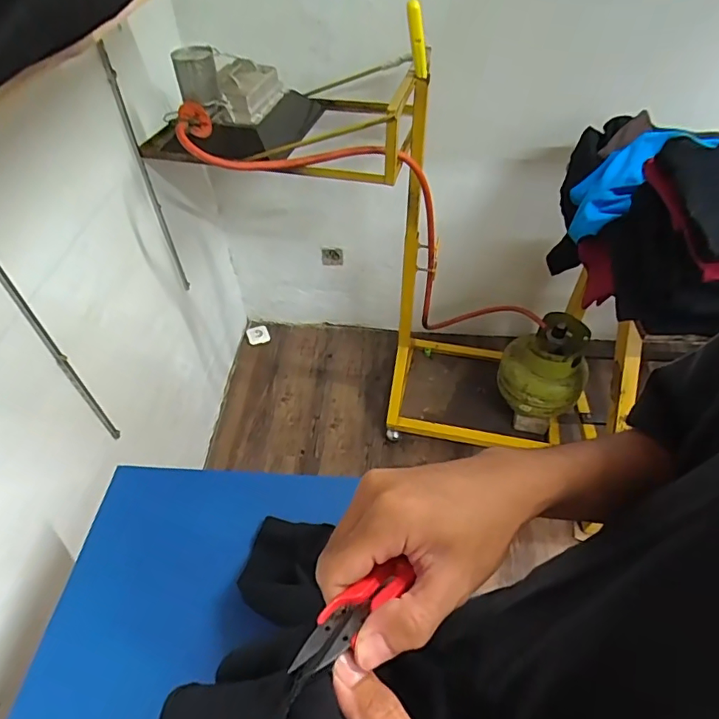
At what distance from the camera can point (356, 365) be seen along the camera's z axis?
192.5 cm

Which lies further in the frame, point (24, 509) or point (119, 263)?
point (119, 263)

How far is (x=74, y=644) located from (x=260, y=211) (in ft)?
4.438

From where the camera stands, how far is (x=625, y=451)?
1.177ft

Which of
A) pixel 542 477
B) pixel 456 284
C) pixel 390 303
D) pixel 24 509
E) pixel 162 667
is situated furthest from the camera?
pixel 390 303

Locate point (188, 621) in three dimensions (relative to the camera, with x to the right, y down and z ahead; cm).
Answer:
(-21.8, 33.4, 64.1)

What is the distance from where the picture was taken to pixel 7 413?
0.847 m

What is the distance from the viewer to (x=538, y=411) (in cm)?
153.6

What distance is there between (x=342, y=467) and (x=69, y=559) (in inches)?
31.93

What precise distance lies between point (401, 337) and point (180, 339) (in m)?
0.671

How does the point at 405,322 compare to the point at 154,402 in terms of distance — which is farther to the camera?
the point at 405,322

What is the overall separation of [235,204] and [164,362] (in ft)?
1.904

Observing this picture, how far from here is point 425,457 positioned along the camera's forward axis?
168.8 cm

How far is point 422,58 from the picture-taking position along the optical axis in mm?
1032

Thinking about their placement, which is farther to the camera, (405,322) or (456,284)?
(456,284)

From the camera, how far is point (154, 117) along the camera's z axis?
3.917 feet

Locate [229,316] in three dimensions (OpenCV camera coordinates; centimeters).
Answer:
(-48.1, -15.9, 185.7)

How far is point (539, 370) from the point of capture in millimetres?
1476

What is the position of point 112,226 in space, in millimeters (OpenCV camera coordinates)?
(-547, -295, 1115)

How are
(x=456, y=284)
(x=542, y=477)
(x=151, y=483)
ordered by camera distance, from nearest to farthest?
1. (x=542, y=477)
2. (x=151, y=483)
3. (x=456, y=284)

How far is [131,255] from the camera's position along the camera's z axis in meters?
1.190

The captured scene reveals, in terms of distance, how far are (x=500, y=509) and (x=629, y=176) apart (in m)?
1.042

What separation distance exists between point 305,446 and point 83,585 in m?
1.098
